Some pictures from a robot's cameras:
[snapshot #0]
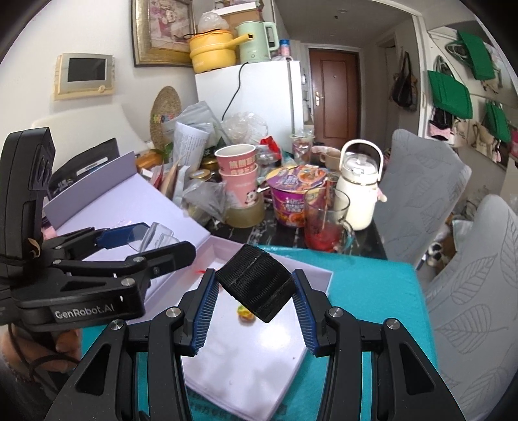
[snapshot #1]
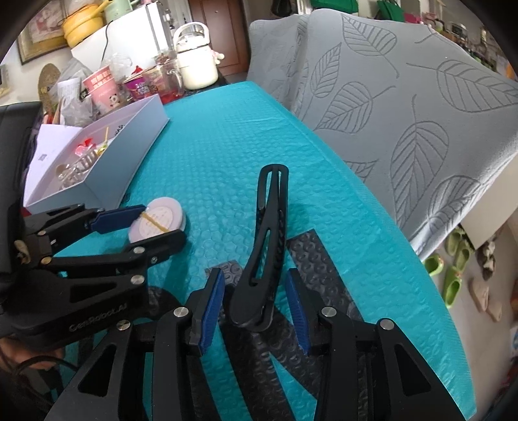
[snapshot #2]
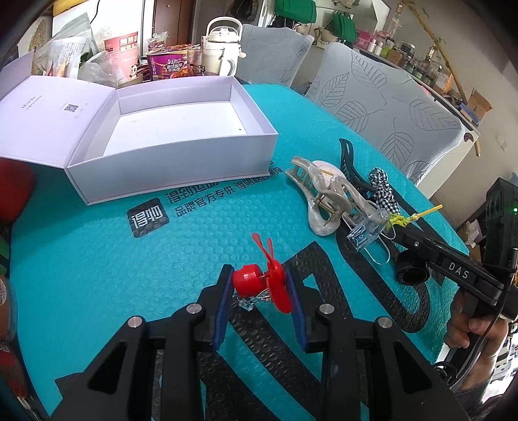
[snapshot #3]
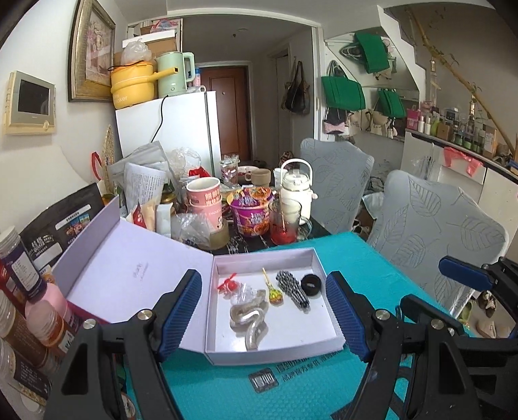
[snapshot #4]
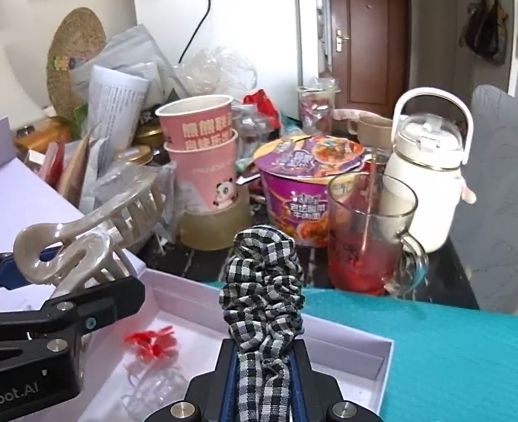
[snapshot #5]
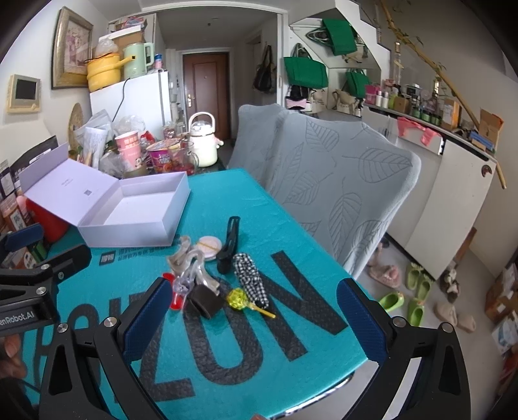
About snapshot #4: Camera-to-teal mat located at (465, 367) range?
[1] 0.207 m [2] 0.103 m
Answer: [1]
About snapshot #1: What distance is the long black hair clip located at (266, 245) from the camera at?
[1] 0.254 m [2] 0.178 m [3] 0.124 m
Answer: [3]
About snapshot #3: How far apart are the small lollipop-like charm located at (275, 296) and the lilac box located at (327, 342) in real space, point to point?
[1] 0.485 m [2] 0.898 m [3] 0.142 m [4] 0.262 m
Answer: [3]
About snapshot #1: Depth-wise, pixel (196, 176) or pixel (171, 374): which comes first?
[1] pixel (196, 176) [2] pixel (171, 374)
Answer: [2]
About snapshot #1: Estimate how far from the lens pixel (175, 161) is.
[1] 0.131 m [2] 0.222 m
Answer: [2]
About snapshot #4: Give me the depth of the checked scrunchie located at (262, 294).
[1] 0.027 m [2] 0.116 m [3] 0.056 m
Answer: [2]
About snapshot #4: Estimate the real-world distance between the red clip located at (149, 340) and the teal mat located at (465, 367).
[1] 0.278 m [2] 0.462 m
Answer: [1]
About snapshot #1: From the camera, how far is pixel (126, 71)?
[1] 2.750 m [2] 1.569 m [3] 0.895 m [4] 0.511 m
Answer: [4]
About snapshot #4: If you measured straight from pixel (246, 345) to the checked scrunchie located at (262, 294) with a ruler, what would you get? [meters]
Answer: 0.022 m
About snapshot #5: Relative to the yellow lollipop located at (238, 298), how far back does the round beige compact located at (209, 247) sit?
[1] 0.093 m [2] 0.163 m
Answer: [1]
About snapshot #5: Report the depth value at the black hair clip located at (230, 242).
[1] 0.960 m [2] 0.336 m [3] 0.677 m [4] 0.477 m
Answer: [2]
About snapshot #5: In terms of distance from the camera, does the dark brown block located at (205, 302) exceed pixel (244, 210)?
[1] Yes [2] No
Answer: [2]
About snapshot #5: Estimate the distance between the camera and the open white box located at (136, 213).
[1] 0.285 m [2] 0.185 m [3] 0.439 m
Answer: [3]
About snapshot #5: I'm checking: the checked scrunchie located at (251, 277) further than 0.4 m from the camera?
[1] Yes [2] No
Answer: [2]
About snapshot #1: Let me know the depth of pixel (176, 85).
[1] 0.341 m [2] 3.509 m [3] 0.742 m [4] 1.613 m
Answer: [1]
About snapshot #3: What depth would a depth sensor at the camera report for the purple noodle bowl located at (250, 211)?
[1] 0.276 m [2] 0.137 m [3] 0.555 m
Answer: [3]
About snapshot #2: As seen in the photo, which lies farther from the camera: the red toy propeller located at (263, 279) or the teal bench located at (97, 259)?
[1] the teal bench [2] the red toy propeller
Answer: [1]
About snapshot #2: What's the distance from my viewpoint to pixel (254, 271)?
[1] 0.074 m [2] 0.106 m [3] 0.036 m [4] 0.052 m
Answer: [2]
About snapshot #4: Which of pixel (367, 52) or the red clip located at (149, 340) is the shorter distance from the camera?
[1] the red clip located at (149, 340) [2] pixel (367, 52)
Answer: [1]
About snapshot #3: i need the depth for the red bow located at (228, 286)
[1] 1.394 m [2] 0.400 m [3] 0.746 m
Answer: [2]
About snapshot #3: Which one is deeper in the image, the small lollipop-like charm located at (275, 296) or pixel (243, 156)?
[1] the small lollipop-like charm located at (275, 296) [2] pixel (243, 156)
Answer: [2]
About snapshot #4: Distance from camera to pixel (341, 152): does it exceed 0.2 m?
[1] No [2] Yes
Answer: [2]
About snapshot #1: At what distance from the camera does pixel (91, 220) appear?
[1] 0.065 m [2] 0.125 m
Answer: [2]
